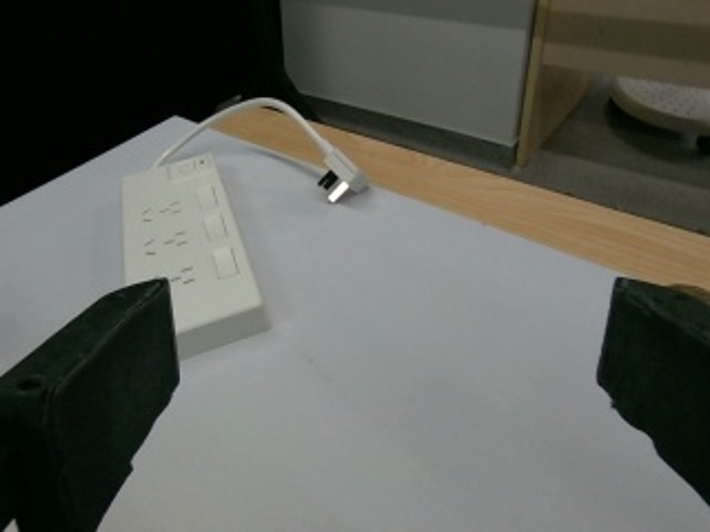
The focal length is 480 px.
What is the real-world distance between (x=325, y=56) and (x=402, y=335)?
1521 millimetres

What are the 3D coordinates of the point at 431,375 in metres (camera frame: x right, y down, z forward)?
(0.044, 0.063, 0.278)

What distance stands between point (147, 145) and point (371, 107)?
1230 mm

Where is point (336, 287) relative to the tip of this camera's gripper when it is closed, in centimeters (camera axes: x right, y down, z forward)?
(-2.0, 0.8, 22.7)

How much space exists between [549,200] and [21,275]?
44.3 cm

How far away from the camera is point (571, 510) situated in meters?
0.22

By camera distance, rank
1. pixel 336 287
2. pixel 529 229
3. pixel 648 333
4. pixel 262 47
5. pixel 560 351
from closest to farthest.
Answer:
pixel 648 333 → pixel 560 351 → pixel 336 287 → pixel 529 229 → pixel 262 47

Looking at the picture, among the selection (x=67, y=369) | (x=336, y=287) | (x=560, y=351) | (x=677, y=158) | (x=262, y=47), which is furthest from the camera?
(x=677, y=158)

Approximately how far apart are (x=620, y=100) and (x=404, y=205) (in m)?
1.53

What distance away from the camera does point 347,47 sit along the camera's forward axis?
155.2 cm

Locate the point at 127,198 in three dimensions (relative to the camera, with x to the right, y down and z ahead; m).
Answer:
(-0.193, -0.057, 0.404)

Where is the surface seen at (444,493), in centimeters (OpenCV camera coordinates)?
(4.3, 10.8, 23.0)

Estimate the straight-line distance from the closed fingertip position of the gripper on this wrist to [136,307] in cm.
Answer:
5.4

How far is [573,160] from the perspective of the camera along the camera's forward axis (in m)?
1.51

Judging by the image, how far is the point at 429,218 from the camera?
1.263 feet

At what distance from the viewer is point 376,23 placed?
1449 millimetres

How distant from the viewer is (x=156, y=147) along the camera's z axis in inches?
20.52

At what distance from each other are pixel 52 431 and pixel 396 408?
0.22m

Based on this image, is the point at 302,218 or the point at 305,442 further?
the point at 302,218

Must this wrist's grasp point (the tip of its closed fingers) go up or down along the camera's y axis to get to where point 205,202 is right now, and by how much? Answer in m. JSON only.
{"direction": "up", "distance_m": 0.057}

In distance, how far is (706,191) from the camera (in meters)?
1.34

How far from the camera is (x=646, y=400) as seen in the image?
0.280 ft

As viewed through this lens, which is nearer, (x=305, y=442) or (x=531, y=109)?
(x=305, y=442)

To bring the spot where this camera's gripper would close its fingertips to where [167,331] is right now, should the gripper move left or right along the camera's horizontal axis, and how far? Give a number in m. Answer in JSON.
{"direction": "left", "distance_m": 0.041}

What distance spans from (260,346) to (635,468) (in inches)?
8.35

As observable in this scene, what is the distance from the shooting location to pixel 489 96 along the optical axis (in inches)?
55.58

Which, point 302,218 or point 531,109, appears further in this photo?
point 531,109
